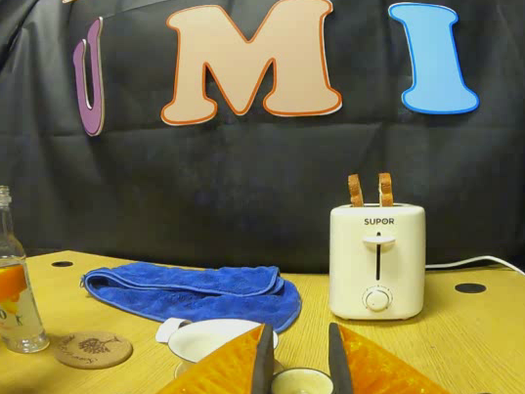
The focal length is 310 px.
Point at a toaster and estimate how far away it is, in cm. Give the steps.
Position in the image: (375, 232)
Edge pixels: (329, 261), (424, 261)
Span in the image = 424 - 329 = 95 px
Real span ~ 12.7 cm
Depth = focal length * real span / span in the image = 310 * 12.7 / 95 = 41.4 cm
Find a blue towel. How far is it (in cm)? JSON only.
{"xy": [153, 290], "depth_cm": 44.6}
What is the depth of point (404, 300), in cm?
37.2
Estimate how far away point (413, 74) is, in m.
0.59
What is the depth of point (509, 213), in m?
0.56
